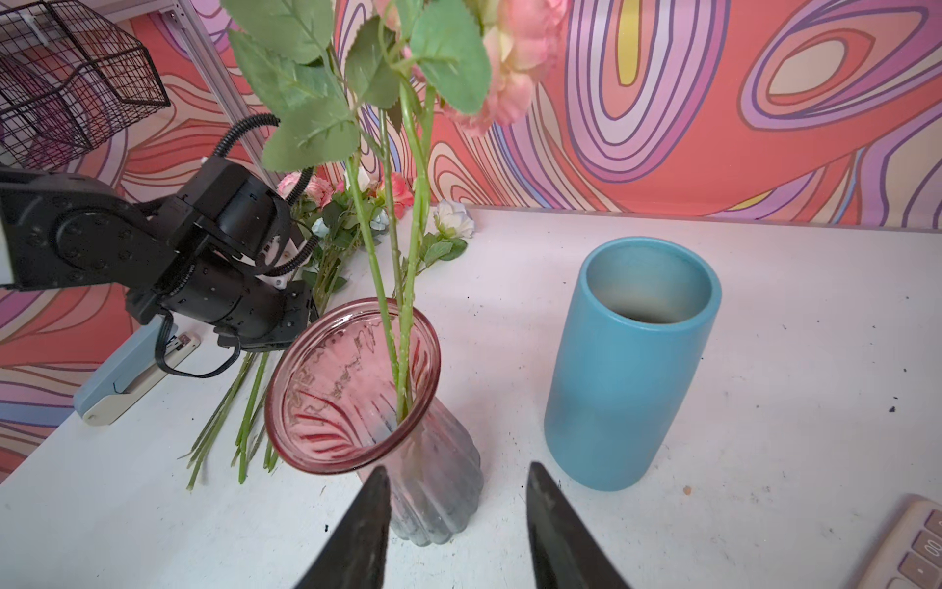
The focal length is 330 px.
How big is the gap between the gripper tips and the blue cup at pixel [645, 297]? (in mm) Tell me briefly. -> approx 193 millimeters
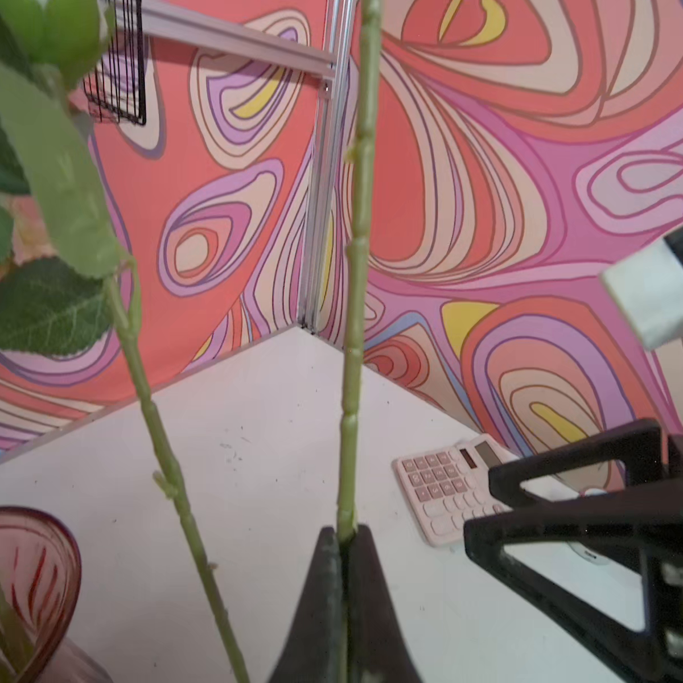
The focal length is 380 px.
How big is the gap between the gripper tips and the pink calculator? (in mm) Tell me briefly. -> approx 447 millimeters
